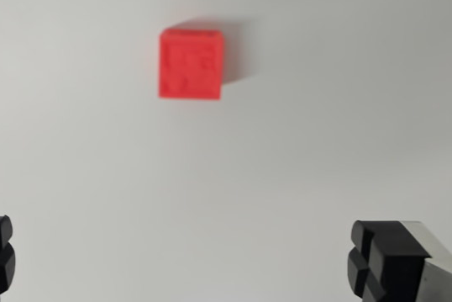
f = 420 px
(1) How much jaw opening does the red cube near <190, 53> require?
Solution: 52 millimeters
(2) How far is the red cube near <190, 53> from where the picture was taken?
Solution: 356 millimeters
